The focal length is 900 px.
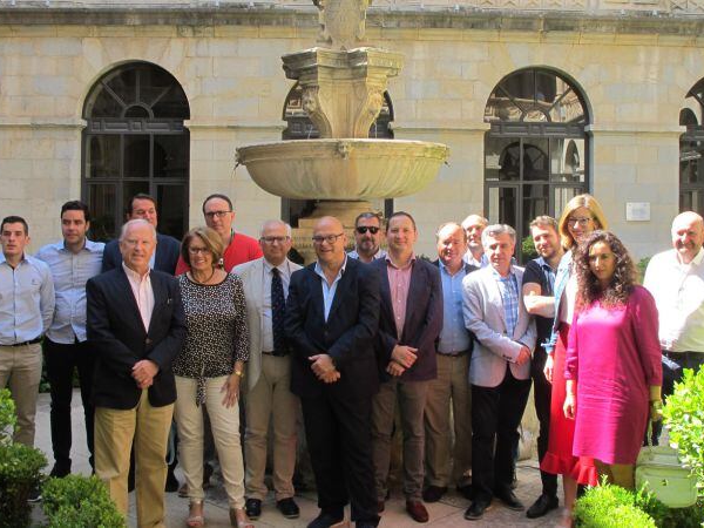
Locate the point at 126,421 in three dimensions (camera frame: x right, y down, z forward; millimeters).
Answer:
(-1432, 1001, 5726)

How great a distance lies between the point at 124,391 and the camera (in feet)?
18.6

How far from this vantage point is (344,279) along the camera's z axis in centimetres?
613

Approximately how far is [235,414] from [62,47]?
48.5 ft

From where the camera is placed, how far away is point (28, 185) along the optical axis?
1892cm

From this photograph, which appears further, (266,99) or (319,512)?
(266,99)

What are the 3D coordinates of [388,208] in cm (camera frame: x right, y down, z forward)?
(79, -119, 1913)

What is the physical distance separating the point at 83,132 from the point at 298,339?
1458cm

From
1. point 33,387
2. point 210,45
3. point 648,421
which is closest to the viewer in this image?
point 648,421

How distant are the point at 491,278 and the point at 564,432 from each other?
1.28 meters

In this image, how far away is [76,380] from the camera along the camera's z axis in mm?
12014

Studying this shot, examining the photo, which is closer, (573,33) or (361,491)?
(361,491)

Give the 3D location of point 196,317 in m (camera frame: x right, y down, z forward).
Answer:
(-1.05, 0.36, 6.10)

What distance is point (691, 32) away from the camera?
19.1m

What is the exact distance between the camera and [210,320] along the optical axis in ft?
20.1

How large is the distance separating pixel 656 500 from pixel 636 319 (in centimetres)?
110

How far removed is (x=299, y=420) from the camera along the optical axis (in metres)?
7.10

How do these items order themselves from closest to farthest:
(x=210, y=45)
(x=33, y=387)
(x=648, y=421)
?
1. (x=648, y=421)
2. (x=33, y=387)
3. (x=210, y=45)

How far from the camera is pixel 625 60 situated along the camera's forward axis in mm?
19158

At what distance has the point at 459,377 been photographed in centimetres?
694

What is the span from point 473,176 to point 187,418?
13.5 meters

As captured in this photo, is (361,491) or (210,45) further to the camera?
(210,45)

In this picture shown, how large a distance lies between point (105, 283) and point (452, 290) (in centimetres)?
266
